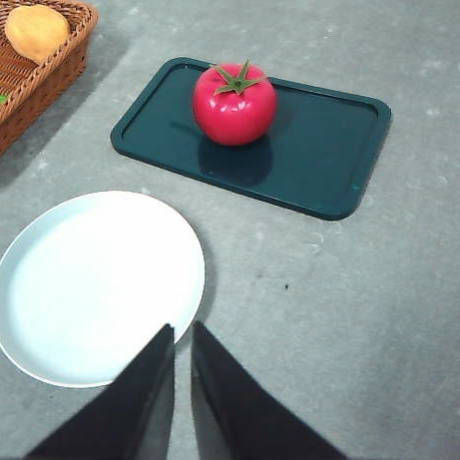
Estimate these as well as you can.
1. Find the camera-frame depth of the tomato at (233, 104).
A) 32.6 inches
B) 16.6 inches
B)
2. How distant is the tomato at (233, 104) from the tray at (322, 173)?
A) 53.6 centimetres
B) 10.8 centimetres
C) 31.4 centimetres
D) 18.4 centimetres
B)
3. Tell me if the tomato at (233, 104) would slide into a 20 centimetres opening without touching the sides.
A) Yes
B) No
A)
